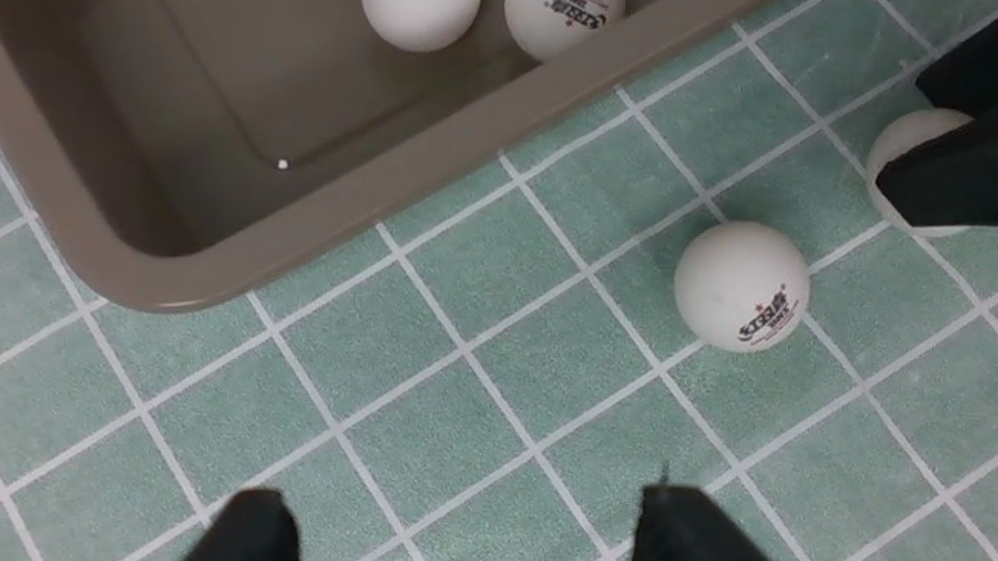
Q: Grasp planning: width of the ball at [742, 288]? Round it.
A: 0.04 metres
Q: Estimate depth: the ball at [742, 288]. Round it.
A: 0.41 metres
